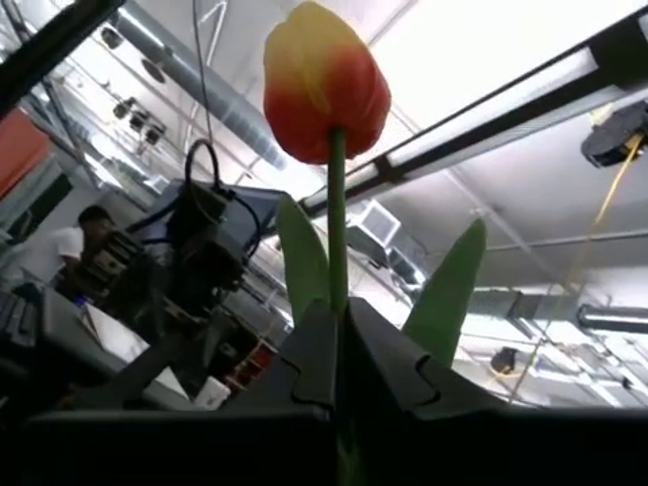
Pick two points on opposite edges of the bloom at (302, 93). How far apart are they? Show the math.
True size ~ 3.1 cm
Opposite edges: (264, 112), (373, 58)
Size in the image = sqrt((373 - 264)**2 + (112 - 58)**2) = 122 px
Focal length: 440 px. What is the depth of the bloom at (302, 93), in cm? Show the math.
Distance = focal length * true size / size in the image = 440 * 3.1 / 122 = 11.2 cm
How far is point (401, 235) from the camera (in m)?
3.872
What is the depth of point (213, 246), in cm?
43.4
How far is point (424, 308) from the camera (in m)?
0.117
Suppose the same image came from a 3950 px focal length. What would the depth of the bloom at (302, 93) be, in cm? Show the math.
Distance = focal length * true size / size in the image = 3950 * 3.1 / 122 = 100.4 cm
